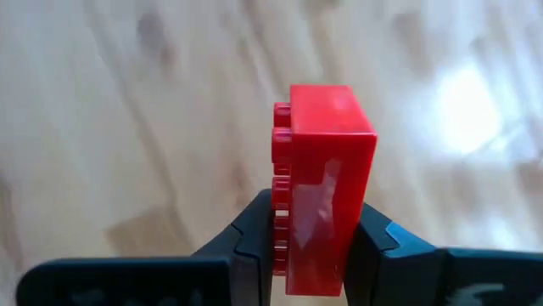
The spot at (18, 259) sits deeper in the scene than the spot at (293, 133), by 8.0 cm.
The spot at (254, 182) sits deeper in the scene than the spot at (74, 291), by 15.5 cm.
The spot at (387, 127) sits deeper in the scene than the spot at (199, 235), by 5.8 cm.
The range from the camera to the spot at (210, 96) is 18.6 cm.
Going straight from the spot at (74, 291) to the spot at (210, 96) covers 16.1 cm.
